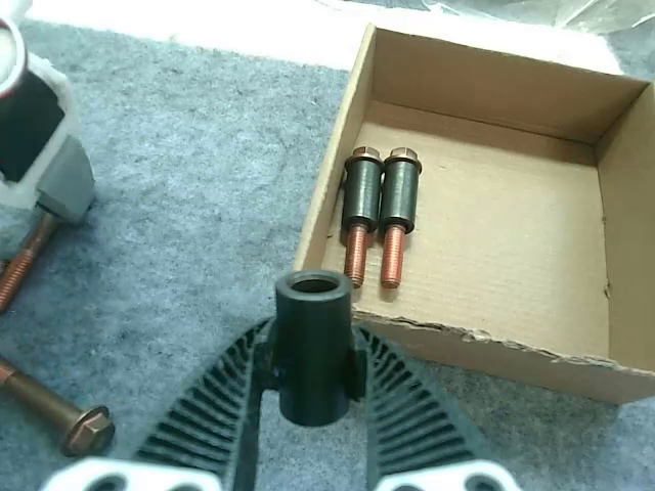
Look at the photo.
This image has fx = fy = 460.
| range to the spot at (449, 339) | 168 mm |
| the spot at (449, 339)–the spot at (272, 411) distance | 80 mm |
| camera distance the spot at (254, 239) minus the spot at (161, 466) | 152 mm |
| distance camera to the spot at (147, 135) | 256 mm |
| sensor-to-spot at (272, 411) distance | 192 mm |
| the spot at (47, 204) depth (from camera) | 186 mm |
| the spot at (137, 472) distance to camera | 72 mm |
